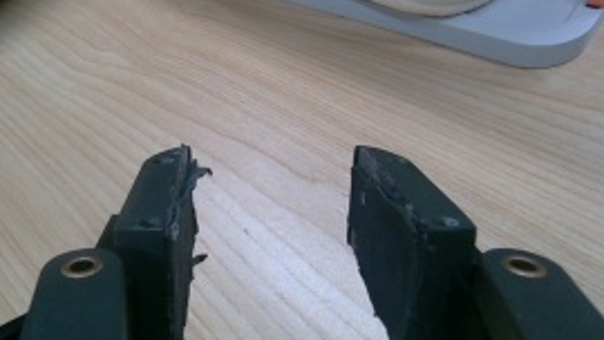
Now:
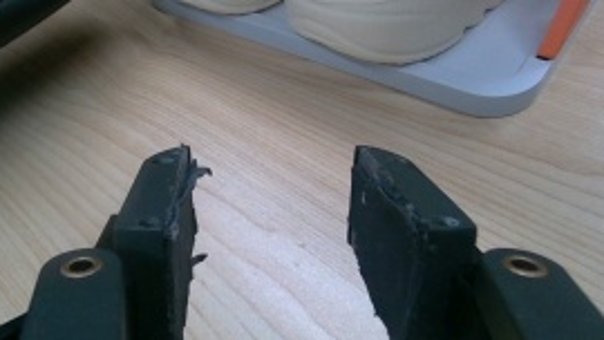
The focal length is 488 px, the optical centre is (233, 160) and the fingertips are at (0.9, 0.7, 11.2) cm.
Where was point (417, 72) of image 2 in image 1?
[460, 24]
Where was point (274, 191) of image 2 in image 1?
[314, 142]
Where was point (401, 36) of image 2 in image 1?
out of view
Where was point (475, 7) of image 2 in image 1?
out of view
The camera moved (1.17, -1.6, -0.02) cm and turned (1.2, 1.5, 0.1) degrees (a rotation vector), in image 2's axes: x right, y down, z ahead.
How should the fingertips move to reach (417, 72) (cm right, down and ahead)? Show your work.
Same point in image 1: (460, 24)
Lens distortion: small
Without the rotation = (460, 24) rotated by (-1.2, -1.5, -0.1) degrees = (443, 36)
Disparity in y = 36 − 72 = -36 px
Pixels from centre = 36 − 160 = -124 px
Depth = (focal length × move down − pixels from centre × move ahead) ÷ disparity = (488 × (-1.6) − (-124) × (-0.02)) ÷ (-36) = (-780.8 − 2.48) ÷ (-36) = -783.28 ÷ (-36) = 21.8 cm
Right of the camera = (x − centre x) × depth ÷ focal length = (417 − 233) × 21.8 ÷ 488 = 8.2 cm
Down from the camera = (y − centre y) × depth ÷ focal length = (72 − 160) × 21.8 ÷ 488 = -3.9 cm
Offset = (right, down, depth) − fingertips = (8.2, -3.9, 21.8) − (0.9, 0.7, 11.2) = (7.3, -4.6, 10.6) cm
Would the fingertips close on that exact spot? no
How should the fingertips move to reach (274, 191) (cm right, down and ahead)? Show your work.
Same point in image 1: (314, 142)
Lens distortion: small
Without the rotation = (314, 142) rotated by (-1.2, -1.5, -0.1) degrees = (301, 152)
Disparity in y = 152 − 191 = -39 px
Pixels from centre = 152 − 160 = -8 px
Depth = (focal length × move down − pixels from centre × move ahead) ÷ disparity = (488 × (-1.6) − (-8) × (-0.02)) ÷ (-39) = (-780.8 − 0.16) ÷ (-39) = -780.96 ÷ (-39) = 20.0 cm
Right of the camera = (x − centre x) × depth ÷ focal length = (274 − 233) × 20.0 ÷ 488 = 1.7 cm
Down from the camera = (y − centre y) × depth ÷ focal length = (191 − 160) × 20.0 ÷ 488 = 1.3 cm
Offset = (right, down, depth) − fingertips = (1.7, 1.3, 20.0) − (0.9, 0.7, 11.2) = (0.8, 0.6, 8.8) cm
Would the fingertips close on that exact spot? no
